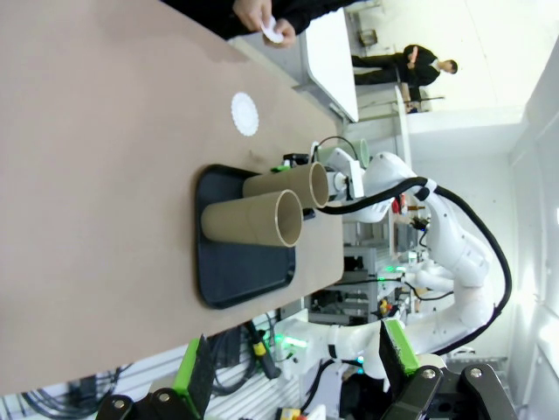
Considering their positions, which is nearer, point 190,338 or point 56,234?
point 56,234

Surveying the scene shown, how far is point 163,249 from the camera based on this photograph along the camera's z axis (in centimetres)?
46.0

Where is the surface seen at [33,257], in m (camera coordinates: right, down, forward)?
(-0.280, 0.049, 0.283)

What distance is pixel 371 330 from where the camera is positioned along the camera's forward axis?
96.3cm

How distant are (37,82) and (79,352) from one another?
337mm

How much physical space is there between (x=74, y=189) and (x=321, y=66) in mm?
959

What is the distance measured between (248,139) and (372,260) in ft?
6.947

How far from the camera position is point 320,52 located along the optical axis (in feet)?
3.437

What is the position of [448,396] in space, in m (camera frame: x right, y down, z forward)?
(0.055, 0.059, 0.081)

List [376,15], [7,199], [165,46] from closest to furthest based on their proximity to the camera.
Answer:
1. [7,199]
2. [165,46]
3. [376,15]

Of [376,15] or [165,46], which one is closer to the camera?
[165,46]

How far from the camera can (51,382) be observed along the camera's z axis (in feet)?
0.914

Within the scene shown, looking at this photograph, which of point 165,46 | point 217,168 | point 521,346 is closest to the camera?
point 165,46

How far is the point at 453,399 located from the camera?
0.263ft

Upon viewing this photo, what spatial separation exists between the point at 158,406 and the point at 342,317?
2915 millimetres

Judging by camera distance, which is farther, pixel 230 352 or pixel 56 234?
pixel 230 352

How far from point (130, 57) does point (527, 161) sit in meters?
4.134

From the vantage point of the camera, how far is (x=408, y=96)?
3.601 meters

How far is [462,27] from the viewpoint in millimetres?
3508

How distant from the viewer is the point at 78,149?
336 mm

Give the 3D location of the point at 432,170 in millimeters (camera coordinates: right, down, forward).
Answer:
(2345, -679, 4423)

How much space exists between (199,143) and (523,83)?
462.8 cm

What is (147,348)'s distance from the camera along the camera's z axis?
41.9 centimetres
